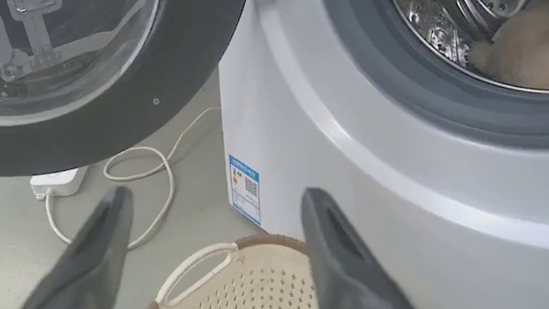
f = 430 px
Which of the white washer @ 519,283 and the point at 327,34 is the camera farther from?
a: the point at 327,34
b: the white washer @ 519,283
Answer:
a: the point at 327,34
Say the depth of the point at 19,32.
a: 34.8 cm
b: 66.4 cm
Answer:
a: 34.8 cm
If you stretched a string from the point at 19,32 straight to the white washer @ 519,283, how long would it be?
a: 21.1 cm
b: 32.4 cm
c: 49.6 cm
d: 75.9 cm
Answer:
c: 49.6 cm
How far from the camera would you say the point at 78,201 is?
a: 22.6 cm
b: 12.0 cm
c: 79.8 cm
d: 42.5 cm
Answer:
c: 79.8 cm
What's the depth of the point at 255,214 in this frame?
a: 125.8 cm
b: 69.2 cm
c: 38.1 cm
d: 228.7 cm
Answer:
b: 69.2 cm
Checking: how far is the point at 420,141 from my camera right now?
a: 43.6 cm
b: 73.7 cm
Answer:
a: 43.6 cm
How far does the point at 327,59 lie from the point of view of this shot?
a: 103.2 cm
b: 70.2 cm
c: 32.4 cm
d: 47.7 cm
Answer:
d: 47.7 cm
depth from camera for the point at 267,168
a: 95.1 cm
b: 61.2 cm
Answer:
b: 61.2 cm
